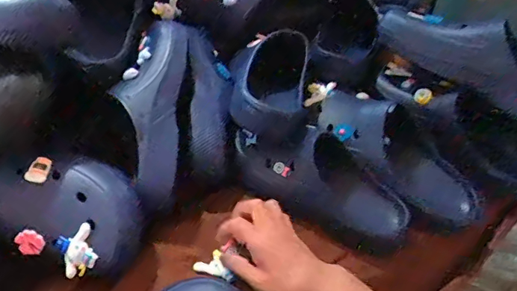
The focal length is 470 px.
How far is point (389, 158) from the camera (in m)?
0.583
